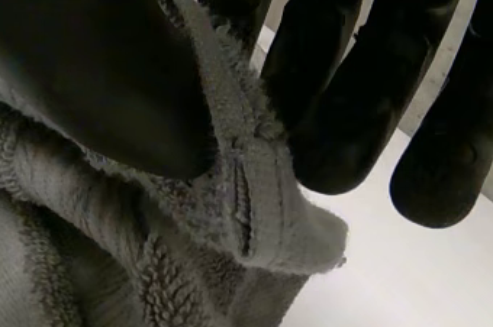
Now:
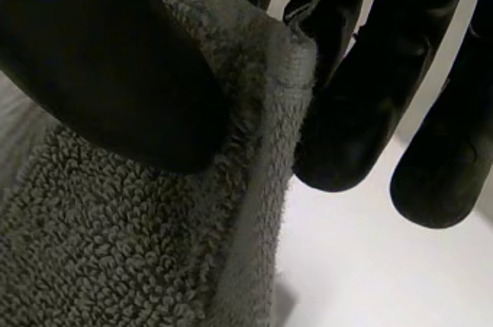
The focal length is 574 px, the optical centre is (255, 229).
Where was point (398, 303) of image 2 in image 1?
out of view
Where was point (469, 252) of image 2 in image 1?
out of view
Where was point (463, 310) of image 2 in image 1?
out of view
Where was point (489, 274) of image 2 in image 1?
out of view
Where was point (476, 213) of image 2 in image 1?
out of view
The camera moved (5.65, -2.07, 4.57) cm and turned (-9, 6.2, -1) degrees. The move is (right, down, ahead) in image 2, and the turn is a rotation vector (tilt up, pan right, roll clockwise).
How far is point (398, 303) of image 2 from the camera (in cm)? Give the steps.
Match in image 1: out of view, so can't triangulate
Depth by eye ≈ 33.6 cm
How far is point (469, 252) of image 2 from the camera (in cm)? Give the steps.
Match in image 1: out of view, so can't triangulate
Depth by eye ≈ 47.4 cm
